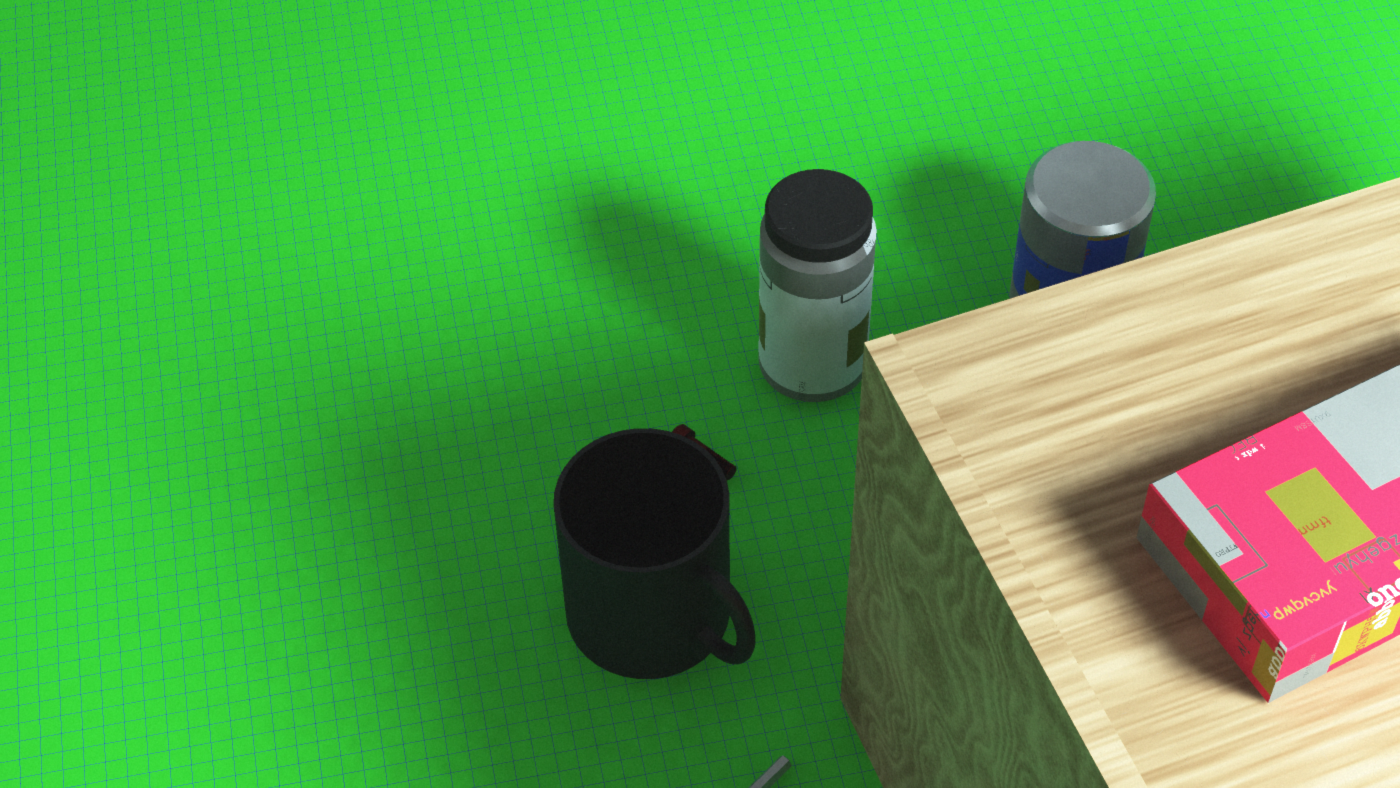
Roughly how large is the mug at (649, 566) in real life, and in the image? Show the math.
Actual size ≈ 13.5 cm
Opposite edges: (625, 430), (669, 675)
Size in the image = √((669 - 625)² + (675 - 430)²) = 249 px
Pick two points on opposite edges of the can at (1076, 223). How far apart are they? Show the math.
Actual size ≈ 7.2 cm
Opposite edges: (1020, 215), (1147, 233)
Size in the image = √((1147 - 1020)² + (233 - 215)²) = 128 px
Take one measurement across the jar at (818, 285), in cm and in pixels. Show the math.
Actual size ≈ 6.3 cm
Opposite edges: (759, 284), (872, 286)
Size in the image = √((872 - 759)² + (286 - 284)²) = 113 px
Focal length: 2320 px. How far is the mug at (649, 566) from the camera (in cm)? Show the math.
Distance from the camera = focal length · actual size / size in the image = 2320 · 13.5 / 249 = 125.8 cm
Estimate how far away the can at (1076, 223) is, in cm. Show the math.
Distance from the camera = focal length · actual size / size in the image = 2320 · 7.2 / 128 = 130.5 cm
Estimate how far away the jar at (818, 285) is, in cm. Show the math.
Distance from the camera = focal length · actual size / size in the image = 2320 · 6.3 / 113 = 129.3 cm
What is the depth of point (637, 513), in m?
1.280
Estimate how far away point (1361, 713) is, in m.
0.887
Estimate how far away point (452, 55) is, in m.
1.547
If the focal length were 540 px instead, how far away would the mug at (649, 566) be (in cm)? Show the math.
Distance from the camera = focal length · actual size / size in the image = 540 · 13.5 / 249 = 29.3 cm
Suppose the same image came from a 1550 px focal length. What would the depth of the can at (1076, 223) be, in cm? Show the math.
Distance from the camera = focal length · actual size / size in the image = 1550 · 7.2 / 128 = 87.2 cm
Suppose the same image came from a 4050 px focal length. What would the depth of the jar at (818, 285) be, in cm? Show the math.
Distance from the camera = focal length · actual size / size in the image = 4050 · 6.3 / 113 = 225.8 cm
